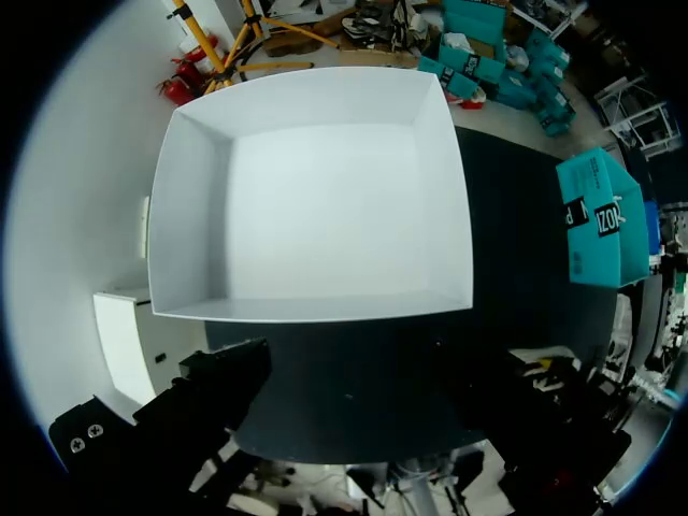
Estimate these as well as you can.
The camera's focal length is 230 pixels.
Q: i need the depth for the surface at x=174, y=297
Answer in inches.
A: About 10 inches
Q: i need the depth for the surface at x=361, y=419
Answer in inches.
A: About 14 inches
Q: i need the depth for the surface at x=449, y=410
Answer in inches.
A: About 14 inches
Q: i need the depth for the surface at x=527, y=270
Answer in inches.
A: About 14 inches
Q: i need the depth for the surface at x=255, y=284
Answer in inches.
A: About 14 inches
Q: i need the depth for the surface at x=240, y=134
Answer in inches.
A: About 13 inches
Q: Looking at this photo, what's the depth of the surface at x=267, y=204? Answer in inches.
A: About 13 inches
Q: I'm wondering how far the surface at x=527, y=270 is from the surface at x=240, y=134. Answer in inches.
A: About 24 inches
